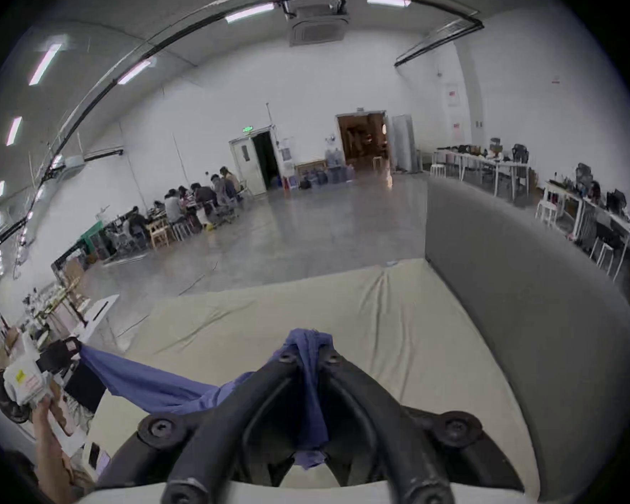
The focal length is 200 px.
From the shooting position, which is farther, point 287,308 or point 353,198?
point 353,198

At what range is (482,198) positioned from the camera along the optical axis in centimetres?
56.2

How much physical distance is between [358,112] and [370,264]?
575.9 centimetres

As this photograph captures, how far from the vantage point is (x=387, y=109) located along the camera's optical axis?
5.37 metres

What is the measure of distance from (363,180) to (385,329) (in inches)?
218.22

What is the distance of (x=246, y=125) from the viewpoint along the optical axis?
215.16 inches

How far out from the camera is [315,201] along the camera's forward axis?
4544 mm

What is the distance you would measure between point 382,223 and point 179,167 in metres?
7.03

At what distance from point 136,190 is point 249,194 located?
203.04 inches

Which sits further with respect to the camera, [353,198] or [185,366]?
[353,198]

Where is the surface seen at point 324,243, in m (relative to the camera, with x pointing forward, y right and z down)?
(2.684, 0.128, -0.119)

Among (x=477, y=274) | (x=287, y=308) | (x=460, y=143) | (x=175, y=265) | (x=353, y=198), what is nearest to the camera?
(x=477, y=274)

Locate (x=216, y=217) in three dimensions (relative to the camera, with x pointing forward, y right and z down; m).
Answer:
(4.346, -2.297, -0.825)

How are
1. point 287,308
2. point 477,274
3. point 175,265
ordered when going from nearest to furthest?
point 477,274, point 287,308, point 175,265

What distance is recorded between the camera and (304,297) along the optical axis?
42.72 inches

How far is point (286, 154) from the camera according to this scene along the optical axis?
585.4 cm

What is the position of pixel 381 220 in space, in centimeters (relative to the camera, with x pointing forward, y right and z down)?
(300.7, 101.9, -48.7)

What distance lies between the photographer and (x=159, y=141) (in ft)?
17.16

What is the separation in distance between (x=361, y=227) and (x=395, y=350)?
235.3 centimetres

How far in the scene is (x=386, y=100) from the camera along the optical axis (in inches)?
204.86

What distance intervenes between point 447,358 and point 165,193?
8.78 metres

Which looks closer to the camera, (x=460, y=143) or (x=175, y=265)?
(x=175, y=265)

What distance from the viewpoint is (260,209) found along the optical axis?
4.95m
